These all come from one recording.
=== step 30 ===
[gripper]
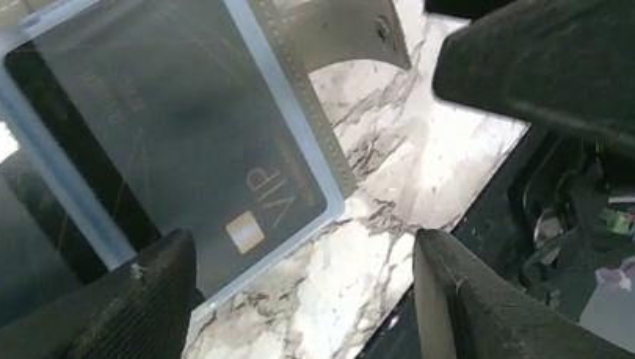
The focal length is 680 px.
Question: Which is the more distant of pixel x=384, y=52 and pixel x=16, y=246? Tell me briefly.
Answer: Pixel x=384, y=52 is further away.

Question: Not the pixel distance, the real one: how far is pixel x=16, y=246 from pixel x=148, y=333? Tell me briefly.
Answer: Around 6.1 centimetres, point to point.

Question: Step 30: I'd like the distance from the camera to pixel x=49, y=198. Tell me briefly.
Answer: 16.1 centimetres or so.

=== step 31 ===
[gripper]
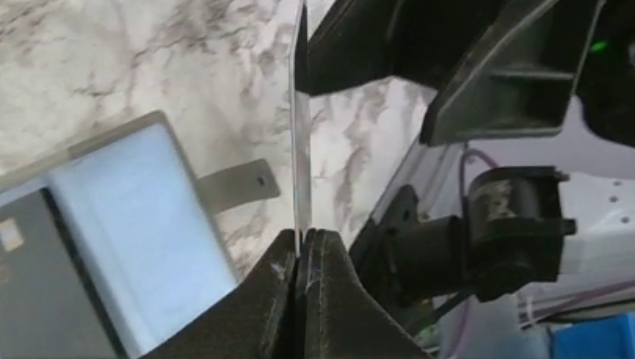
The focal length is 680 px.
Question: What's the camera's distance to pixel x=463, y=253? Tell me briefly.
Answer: I'd estimate 51.5 centimetres.

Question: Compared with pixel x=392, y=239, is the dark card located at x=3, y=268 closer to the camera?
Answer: Yep.

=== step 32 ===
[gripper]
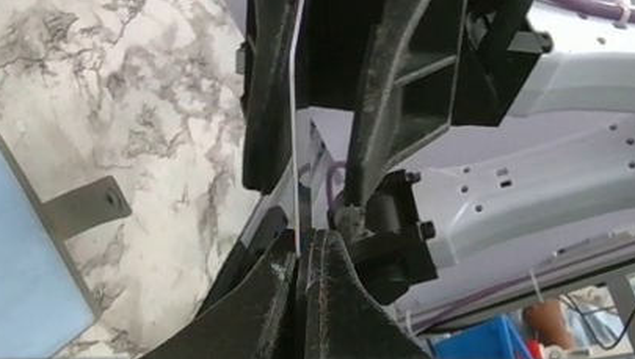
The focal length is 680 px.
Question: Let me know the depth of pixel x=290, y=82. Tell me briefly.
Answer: The depth is 18.1 centimetres.

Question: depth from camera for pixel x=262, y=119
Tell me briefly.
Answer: The camera is 17.0 centimetres from pixel x=262, y=119.

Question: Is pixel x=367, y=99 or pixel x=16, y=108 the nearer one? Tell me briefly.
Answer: Pixel x=367, y=99, I think.

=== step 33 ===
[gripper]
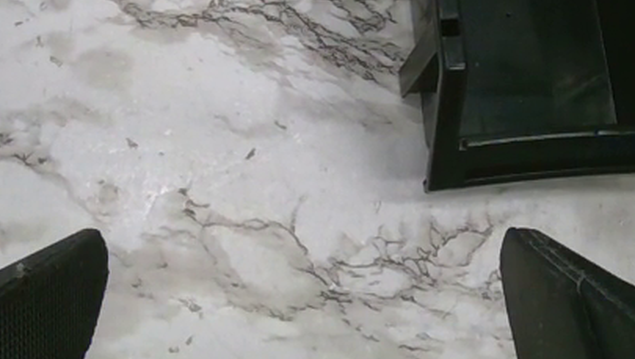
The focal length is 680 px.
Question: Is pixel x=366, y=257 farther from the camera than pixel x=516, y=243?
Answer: Yep.

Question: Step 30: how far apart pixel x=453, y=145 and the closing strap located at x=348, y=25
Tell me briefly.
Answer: 12.2 centimetres or so.

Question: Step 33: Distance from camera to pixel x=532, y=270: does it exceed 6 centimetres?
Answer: Yep.

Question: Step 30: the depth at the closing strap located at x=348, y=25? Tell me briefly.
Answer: Approximately 19.6 centimetres.

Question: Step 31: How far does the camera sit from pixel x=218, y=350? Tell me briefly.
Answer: Maybe 8.2 centimetres.

